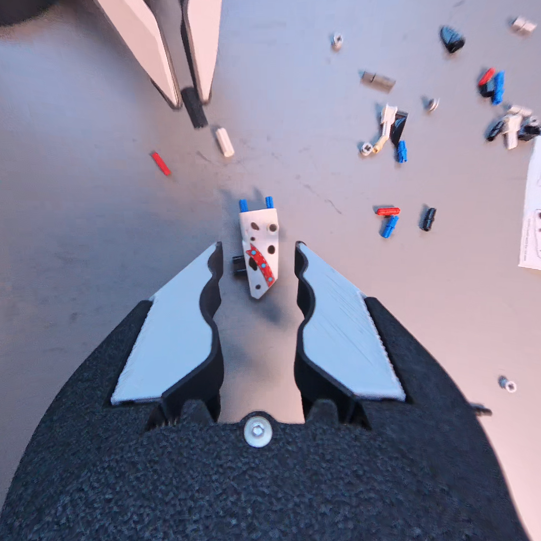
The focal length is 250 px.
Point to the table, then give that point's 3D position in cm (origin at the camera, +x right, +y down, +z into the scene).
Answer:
(59, 230), at (-13.2, -2.5, 15.1)

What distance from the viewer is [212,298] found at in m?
0.100

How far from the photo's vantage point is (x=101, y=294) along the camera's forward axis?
0.151 m

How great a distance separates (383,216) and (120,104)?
0.637ft

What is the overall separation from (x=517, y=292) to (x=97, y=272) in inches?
11.23

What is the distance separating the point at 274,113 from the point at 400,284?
0.148m

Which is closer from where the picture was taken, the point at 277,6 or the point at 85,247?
the point at 85,247

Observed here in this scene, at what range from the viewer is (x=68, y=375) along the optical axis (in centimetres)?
14.5

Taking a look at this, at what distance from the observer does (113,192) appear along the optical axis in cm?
15.7

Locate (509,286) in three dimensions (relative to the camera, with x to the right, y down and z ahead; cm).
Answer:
(16.9, 1.1, 18.5)

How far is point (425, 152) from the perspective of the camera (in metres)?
0.187

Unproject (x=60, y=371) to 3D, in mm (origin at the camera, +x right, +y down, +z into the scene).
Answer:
(-126, 60, 144)

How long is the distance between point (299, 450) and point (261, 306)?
11.5 centimetres

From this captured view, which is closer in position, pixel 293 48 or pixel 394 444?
pixel 394 444

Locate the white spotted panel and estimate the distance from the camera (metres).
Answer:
[259,253], 0.155 metres

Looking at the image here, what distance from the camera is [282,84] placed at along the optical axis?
17.8 cm

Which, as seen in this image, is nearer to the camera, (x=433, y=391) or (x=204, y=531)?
(x=204, y=531)

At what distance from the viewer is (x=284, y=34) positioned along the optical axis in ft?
0.597

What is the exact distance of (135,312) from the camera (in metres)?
0.085
